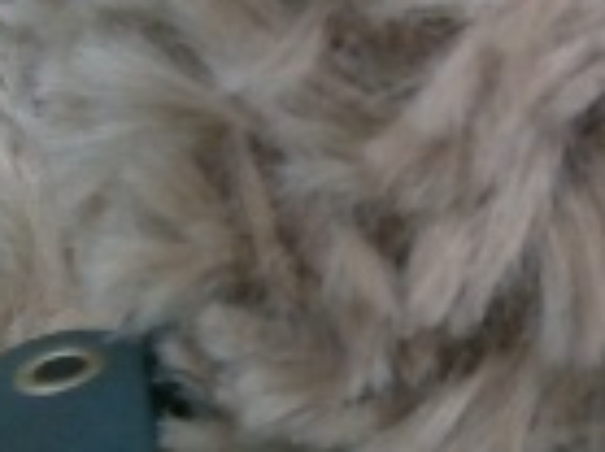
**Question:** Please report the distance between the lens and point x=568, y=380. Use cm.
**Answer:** 7 centimetres

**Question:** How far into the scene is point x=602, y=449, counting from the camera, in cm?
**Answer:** 7 centimetres

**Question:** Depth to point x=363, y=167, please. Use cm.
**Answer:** 7 centimetres

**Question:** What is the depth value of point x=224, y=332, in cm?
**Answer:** 7 centimetres

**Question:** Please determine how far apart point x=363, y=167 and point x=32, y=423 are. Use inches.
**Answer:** 1 inch

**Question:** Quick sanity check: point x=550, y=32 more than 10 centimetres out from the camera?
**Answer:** No

